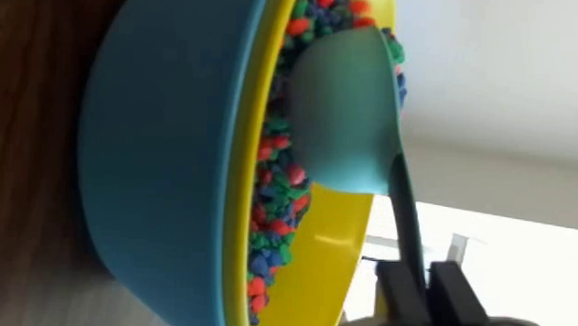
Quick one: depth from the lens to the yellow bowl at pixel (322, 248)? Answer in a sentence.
The distance between the lens and the yellow bowl at pixel (322, 248) is 13.0 in.

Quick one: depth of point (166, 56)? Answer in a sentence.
The distance between the lens and point (166, 56) is 7.4 in.

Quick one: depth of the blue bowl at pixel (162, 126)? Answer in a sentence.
The distance between the lens and the blue bowl at pixel (162, 126) is 7.2 in.

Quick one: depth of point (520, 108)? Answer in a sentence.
The distance between the lens and point (520, 108) is 67.3 in.

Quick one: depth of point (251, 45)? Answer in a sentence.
The distance between the lens and point (251, 45) is 6.7 in.

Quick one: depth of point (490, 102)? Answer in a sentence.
The distance between the lens and point (490, 102) is 68.4 in.

